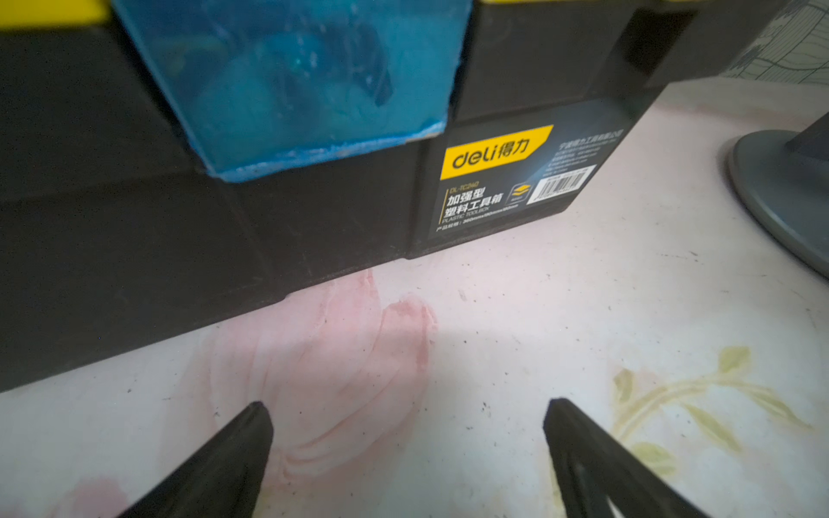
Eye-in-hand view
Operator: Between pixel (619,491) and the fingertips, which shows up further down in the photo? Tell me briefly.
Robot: Pixel (619,491) is further down in the photo.
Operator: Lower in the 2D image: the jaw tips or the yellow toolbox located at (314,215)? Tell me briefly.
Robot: The jaw tips are lower in the 2D image.
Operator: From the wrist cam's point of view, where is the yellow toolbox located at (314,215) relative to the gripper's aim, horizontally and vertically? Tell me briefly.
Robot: 3.8 cm to the left and 4.8 cm up.
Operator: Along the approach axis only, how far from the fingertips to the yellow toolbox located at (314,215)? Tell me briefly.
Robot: Estimated 4.7 cm.
